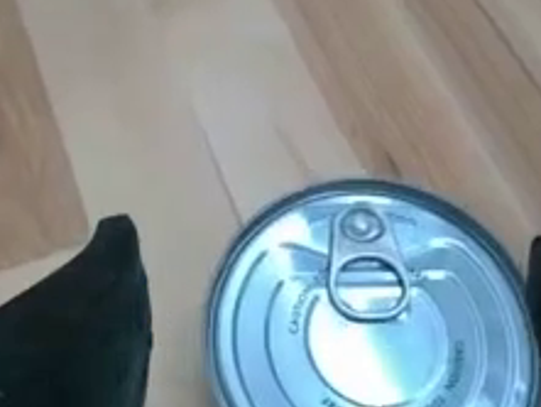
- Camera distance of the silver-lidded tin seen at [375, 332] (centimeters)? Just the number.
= 20.0
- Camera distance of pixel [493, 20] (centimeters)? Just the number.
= 29.5
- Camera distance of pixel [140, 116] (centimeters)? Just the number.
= 25.9
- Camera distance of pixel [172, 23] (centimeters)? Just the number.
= 27.9
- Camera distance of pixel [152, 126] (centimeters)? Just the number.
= 25.8
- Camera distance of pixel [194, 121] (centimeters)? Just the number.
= 26.0
